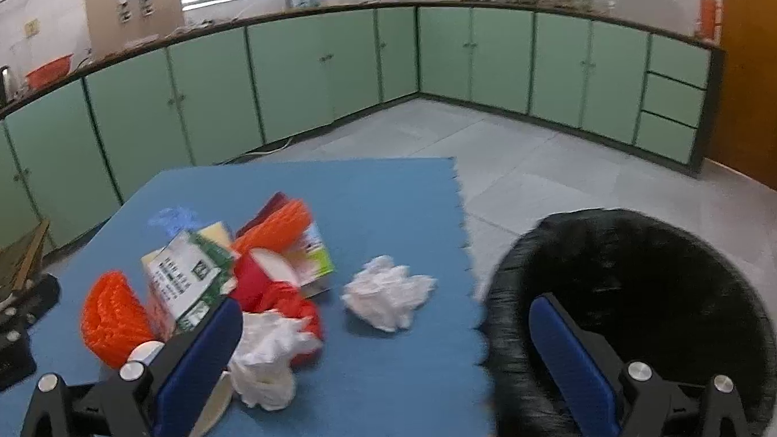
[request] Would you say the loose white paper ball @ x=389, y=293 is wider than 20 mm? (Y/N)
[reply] Y
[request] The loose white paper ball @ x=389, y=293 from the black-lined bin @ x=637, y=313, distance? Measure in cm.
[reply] That's roughly 35.0 cm.
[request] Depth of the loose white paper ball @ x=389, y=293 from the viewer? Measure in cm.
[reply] Looks like 28.1 cm.
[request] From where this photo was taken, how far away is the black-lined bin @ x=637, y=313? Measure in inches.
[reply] Maybe 14.3 in.
